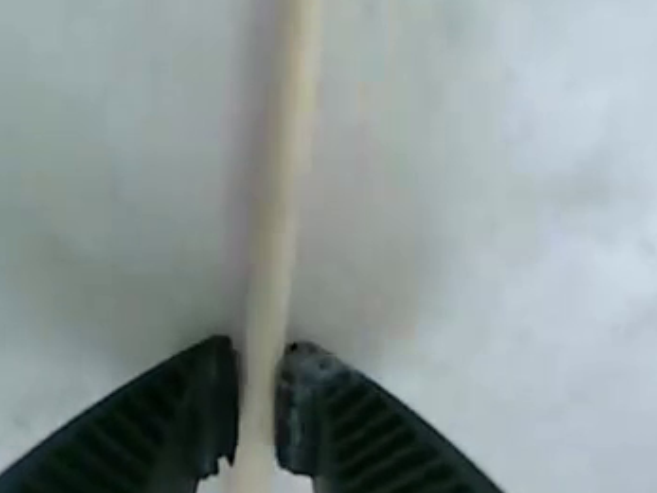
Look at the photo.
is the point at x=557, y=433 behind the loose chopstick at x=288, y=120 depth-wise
yes
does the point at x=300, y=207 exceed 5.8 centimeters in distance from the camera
yes
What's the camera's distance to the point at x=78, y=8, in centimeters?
about 12.3 centimeters
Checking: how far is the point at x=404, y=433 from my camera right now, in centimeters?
about 11.1 centimeters
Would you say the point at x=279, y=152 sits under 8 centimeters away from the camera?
no
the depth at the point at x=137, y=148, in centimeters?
about 13.0 centimeters
